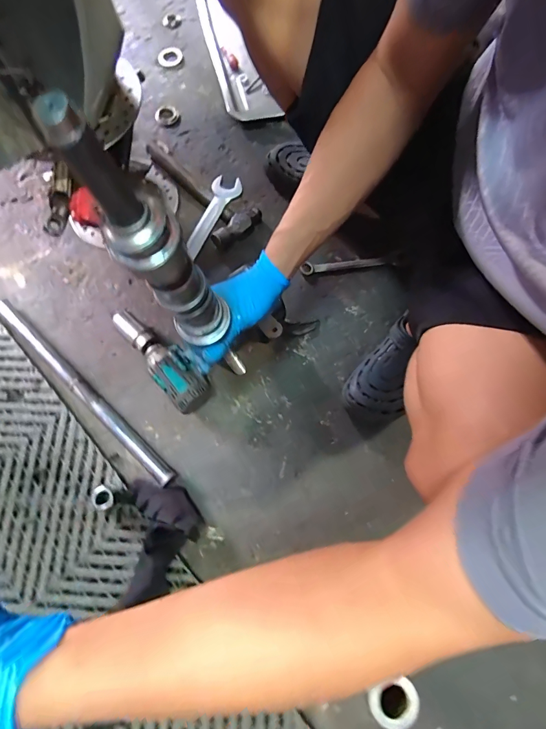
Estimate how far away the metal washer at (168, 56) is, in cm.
84.2
